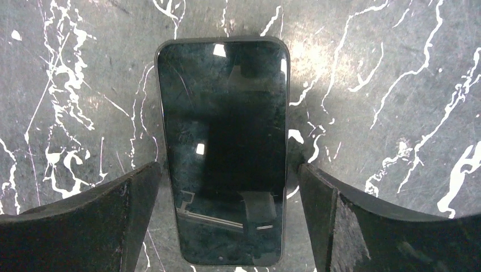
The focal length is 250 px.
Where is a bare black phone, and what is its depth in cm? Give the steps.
Pixel: (224, 142)
Edge pixels: (167, 151), (286, 151)
Size in pixels = 286 - 167 = 119 px
Actual size ≈ 6.9 cm
Depth = focal length × actual size / size in pixels = 250 × 6.9 / 119 = 14.5 cm
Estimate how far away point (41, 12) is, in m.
0.130
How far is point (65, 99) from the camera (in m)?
0.146
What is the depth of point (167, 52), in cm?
12.7
